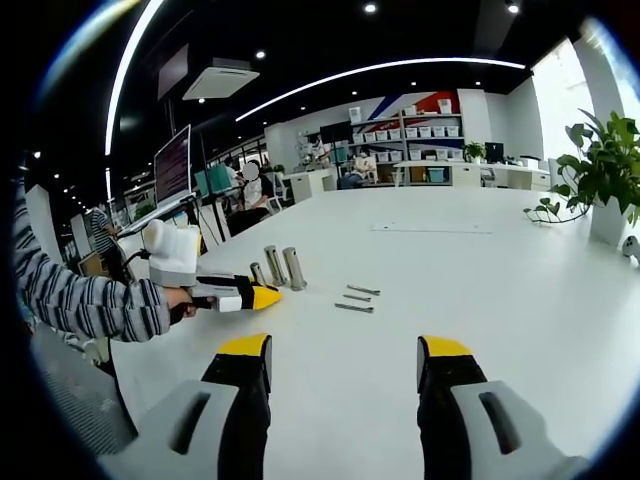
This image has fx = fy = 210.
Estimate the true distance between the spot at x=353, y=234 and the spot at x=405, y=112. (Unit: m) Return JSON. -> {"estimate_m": 5.21}
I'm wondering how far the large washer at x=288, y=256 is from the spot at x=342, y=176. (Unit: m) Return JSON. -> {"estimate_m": null}
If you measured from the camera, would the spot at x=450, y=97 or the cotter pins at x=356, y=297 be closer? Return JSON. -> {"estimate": "cotter pins at x=356, y=297"}
